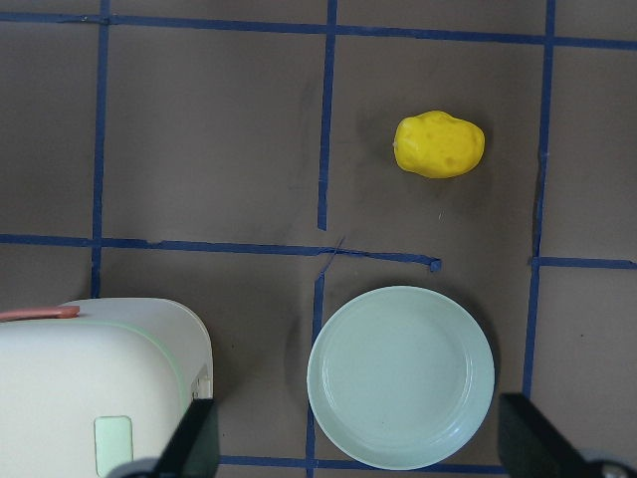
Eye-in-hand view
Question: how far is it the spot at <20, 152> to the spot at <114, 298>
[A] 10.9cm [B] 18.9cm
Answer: [B] 18.9cm

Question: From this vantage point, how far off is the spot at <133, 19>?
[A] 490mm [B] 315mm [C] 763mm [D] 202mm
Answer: [A] 490mm

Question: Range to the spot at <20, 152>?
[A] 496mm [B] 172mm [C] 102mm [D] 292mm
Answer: [A] 496mm

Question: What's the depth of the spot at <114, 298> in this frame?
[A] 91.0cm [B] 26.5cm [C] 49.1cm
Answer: [C] 49.1cm

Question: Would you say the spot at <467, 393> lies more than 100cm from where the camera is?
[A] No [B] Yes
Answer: [A] No

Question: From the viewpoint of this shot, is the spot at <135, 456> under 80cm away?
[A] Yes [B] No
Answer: [A] Yes

